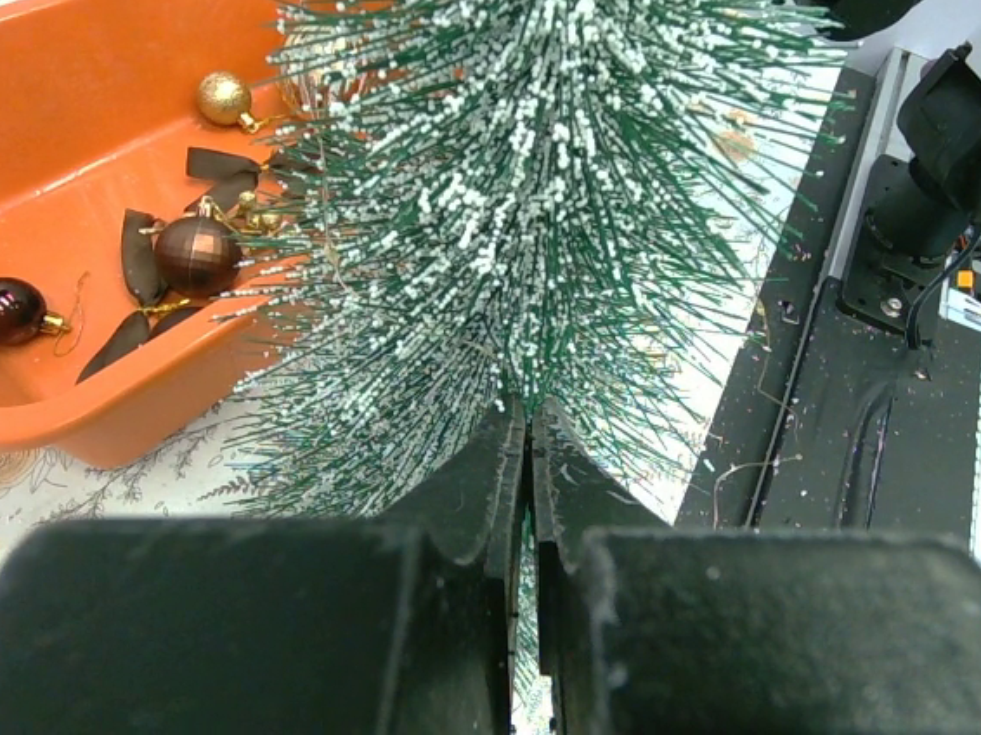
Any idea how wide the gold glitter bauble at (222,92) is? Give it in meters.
about 0.04 meters
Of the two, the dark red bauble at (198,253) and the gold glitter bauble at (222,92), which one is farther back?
the gold glitter bauble
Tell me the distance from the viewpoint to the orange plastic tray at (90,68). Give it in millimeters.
about 437 millimeters
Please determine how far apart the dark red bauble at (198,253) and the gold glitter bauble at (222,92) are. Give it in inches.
about 6 inches
